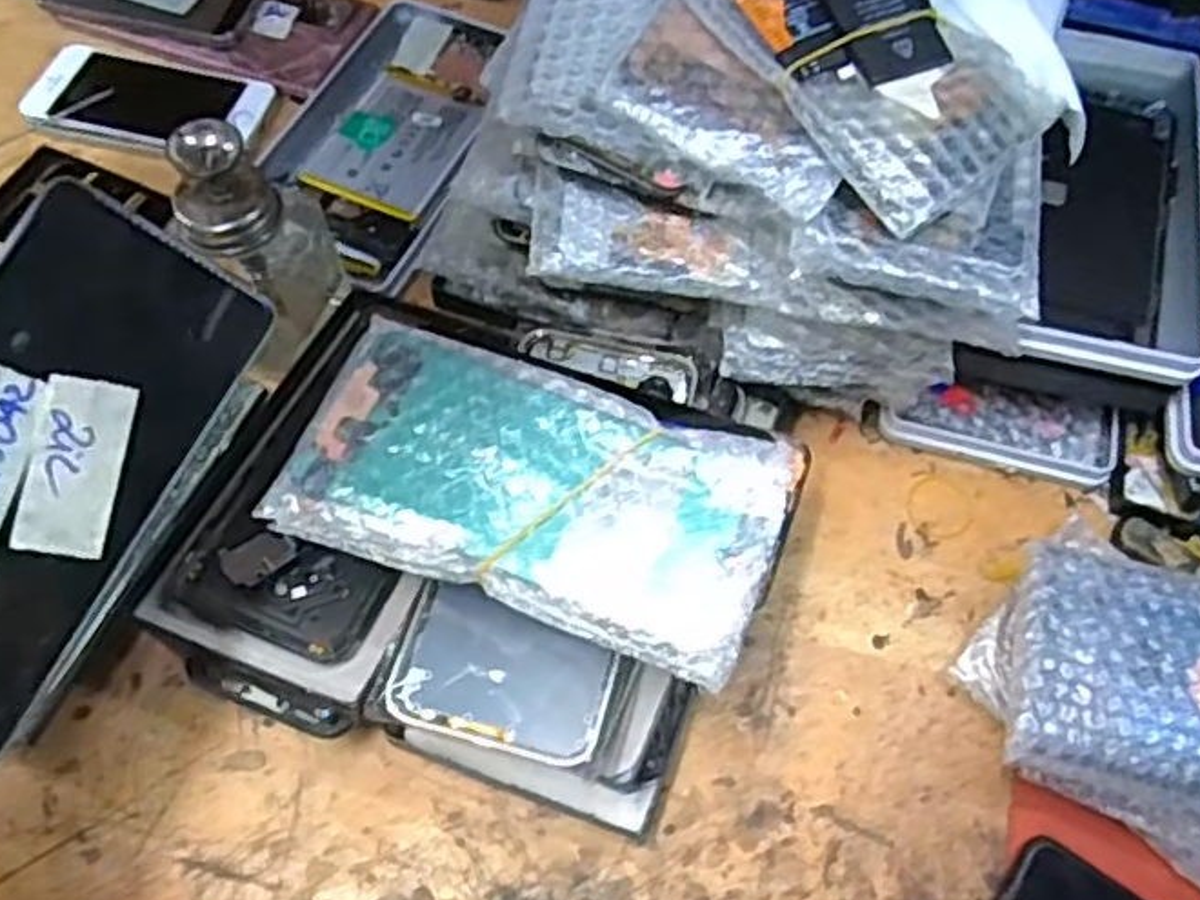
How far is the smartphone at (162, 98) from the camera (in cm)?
54.6
